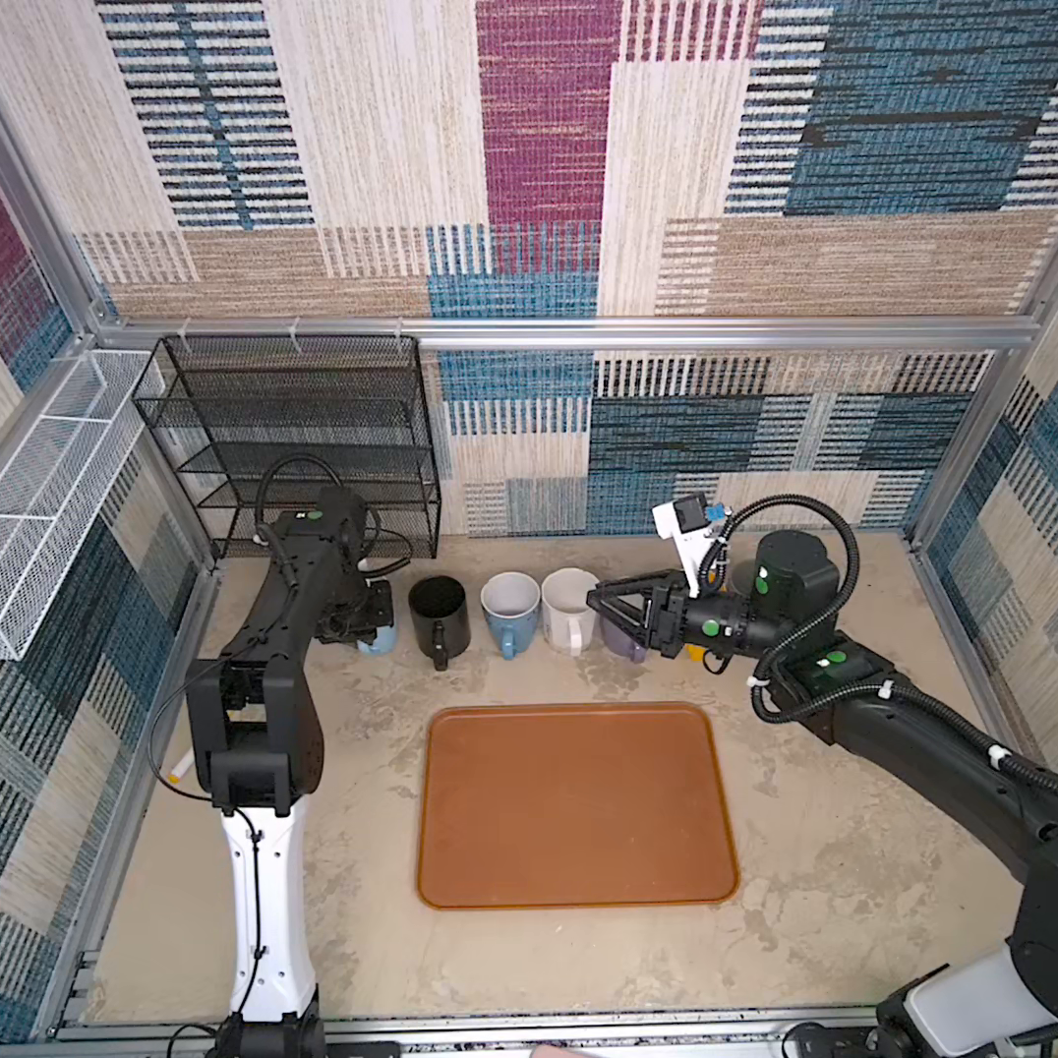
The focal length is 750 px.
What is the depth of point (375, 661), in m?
1.075
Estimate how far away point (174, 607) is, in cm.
118.4
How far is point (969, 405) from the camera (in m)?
1.083
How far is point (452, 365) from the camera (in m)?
1.034
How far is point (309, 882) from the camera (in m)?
0.882
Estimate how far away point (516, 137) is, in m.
0.797
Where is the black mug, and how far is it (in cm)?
(439, 609), 102.1 cm
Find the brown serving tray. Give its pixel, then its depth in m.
(584, 804), 0.940 m
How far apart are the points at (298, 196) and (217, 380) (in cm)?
29.8
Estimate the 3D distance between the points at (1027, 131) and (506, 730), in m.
0.917
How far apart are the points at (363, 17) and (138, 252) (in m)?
0.381
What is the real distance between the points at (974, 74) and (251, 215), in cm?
78.8
